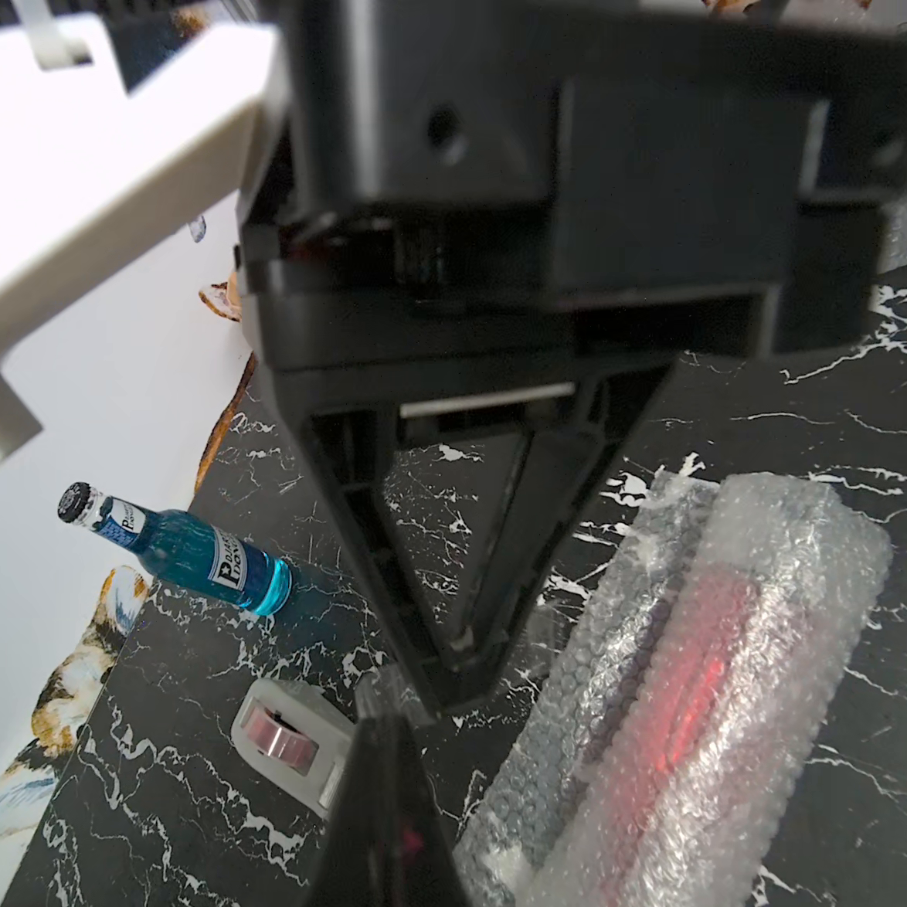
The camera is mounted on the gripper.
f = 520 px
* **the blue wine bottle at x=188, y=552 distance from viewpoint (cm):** 41
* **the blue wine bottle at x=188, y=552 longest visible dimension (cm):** 21
